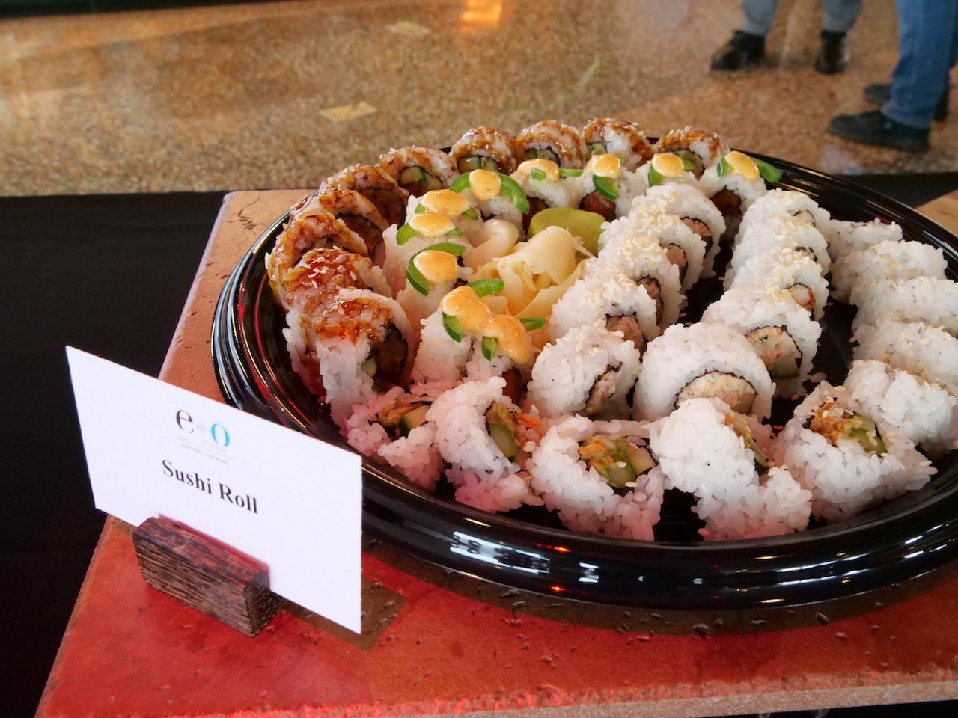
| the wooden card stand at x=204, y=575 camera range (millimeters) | 313 |
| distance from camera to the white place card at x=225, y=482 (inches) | 12.0 |
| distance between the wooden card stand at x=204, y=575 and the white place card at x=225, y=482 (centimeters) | 2.8 |
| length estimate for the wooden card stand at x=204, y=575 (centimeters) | 4.3 |
